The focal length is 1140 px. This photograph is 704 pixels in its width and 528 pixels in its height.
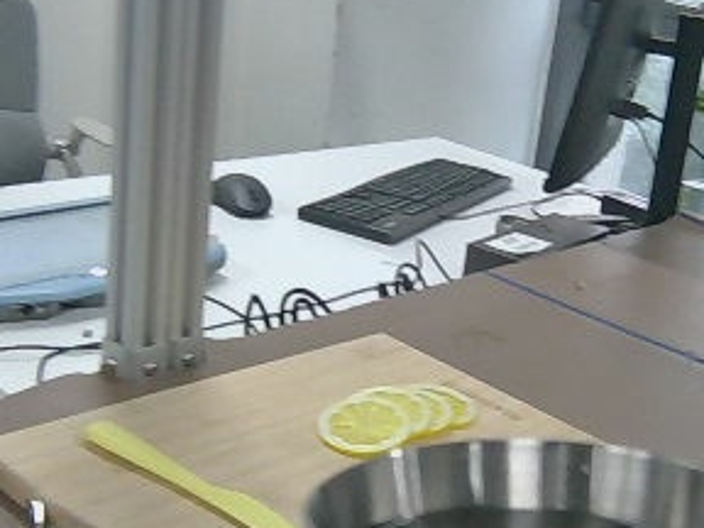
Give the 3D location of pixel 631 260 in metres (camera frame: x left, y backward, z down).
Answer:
(-0.296, -1.188, -0.004)

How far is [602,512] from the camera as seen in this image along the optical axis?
0.449 ft

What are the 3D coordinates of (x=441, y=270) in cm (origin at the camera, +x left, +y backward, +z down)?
(-10.9, -138.6, 0.7)

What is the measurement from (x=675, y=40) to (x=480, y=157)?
60.9 centimetres

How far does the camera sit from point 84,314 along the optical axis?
3.702ft

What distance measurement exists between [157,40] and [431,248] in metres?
0.814

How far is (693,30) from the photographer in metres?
1.404

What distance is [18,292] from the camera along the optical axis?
1.090m

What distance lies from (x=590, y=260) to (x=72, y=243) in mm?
546

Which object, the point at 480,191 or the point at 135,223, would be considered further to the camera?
the point at 480,191

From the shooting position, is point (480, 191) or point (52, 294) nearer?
point (52, 294)

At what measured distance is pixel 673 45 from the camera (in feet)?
4.719

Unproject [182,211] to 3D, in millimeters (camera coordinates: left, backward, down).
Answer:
(110, -748, -34)

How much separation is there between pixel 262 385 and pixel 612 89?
0.782 meters

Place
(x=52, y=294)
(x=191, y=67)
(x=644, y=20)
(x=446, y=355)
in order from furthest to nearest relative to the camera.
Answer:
(x=644, y=20) > (x=52, y=294) > (x=446, y=355) > (x=191, y=67)

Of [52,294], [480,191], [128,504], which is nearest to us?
[128,504]

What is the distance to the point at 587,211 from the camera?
5.648 feet

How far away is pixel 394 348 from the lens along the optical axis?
2.762 feet

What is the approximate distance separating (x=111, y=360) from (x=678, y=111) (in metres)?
0.924

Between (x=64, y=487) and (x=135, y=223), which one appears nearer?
(x=64, y=487)

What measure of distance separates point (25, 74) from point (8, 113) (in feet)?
0.289

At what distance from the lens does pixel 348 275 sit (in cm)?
133.3

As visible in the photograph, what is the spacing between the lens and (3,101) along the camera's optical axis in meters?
2.364
